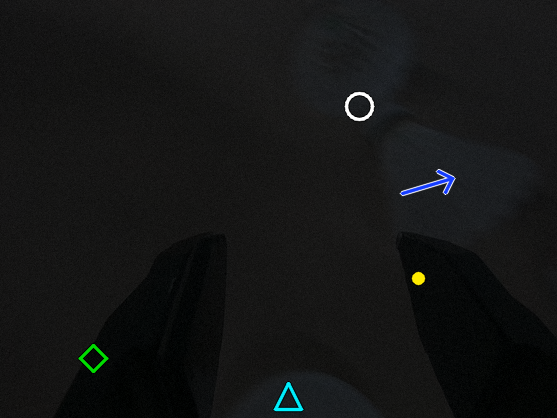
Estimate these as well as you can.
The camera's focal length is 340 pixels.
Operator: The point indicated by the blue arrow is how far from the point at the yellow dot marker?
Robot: Roughly 10.9cm.
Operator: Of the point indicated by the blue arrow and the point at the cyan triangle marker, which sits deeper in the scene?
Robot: The point indicated by the blue arrow.
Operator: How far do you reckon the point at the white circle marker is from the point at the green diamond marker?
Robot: Roughly 19.1cm.
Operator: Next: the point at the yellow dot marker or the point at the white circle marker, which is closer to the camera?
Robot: The point at the yellow dot marker.
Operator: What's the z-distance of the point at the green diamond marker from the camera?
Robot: Roughly 5.7cm.
